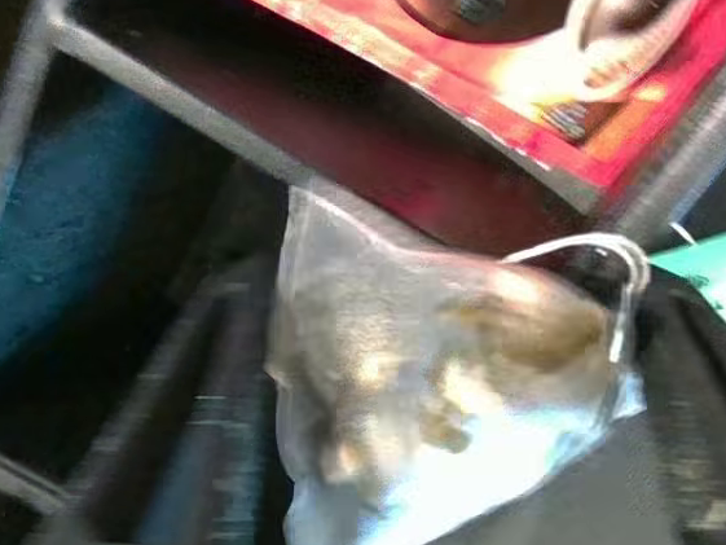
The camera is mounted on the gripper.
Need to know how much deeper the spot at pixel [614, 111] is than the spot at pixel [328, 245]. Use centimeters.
3.1 centimeters behind.
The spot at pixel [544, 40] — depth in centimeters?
13.3 centimeters.
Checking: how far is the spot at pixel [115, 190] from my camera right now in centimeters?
Its depth is about 15.0 centimeters.
